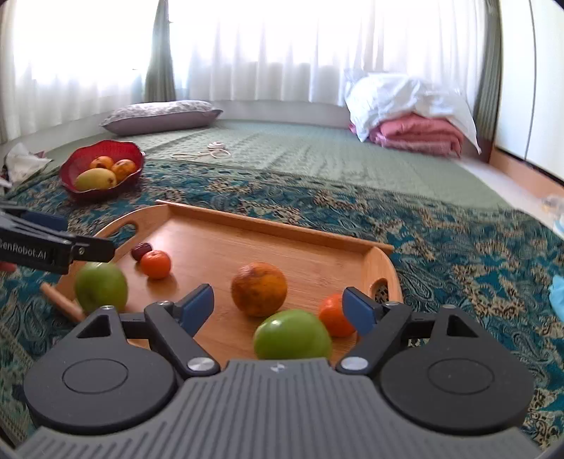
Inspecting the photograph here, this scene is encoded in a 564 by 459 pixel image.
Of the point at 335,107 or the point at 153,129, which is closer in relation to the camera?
the point at 153,129

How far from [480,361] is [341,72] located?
5.485ft

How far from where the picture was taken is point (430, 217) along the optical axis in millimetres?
484

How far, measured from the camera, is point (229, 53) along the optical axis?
4.703 ft

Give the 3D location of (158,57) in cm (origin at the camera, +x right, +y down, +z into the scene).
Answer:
(-79.5, -110.6, 133.9)

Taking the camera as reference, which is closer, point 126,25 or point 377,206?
point 377,206

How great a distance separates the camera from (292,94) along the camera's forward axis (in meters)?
1.51

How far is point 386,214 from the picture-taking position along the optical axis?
46.4cm

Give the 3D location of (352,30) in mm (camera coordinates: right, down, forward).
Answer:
(443, -1180, 1228)

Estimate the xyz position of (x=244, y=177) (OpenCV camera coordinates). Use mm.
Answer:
(-81, -111, 591)

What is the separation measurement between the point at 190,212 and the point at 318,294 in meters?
0.24

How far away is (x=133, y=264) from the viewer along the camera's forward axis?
0.950 feet

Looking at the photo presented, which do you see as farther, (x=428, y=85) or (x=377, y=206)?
(x=428, y=85)

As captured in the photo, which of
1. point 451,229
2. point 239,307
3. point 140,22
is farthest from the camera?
point 140,22

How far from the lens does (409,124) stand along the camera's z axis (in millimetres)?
1093

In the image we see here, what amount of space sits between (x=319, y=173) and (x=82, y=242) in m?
0.60

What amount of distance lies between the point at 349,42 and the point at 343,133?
1.961 feet

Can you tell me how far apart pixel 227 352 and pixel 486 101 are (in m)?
1.84

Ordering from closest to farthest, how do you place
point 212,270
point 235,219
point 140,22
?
point 212,270, point 235,219, point 140,22

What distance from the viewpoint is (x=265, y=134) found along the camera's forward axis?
117.2 cm

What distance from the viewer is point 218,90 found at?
156.7cm

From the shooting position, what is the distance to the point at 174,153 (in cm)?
82.4

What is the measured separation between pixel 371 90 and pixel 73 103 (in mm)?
1582
